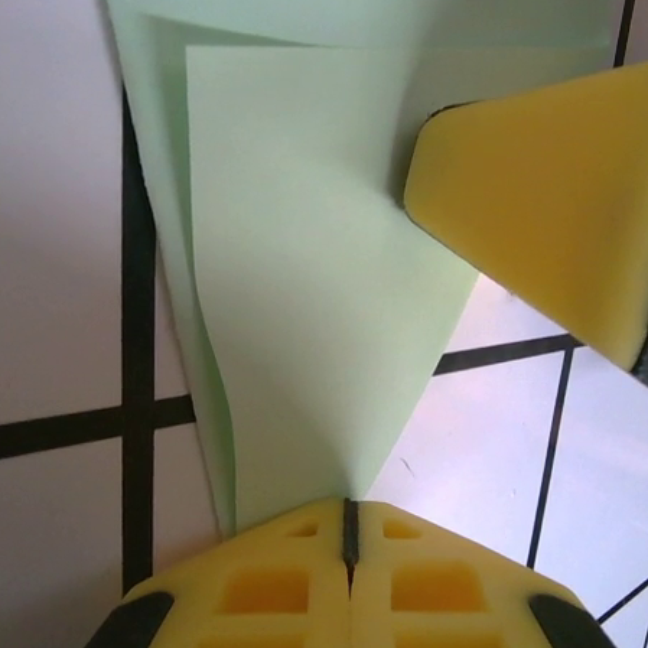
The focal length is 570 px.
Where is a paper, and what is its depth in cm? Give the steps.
Pixel: (334, 300)
Edges: (393, 51), (393, 442)
Apparent size = 442 - 51 = 391 px
Real size ~ 6.3 cm
Depth = focal length * real size / apparent size = 570 * 6.3 / 391 = 9.2 cm
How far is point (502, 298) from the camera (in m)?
0.111
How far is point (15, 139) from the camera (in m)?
0.055
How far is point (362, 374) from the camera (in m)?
0.092
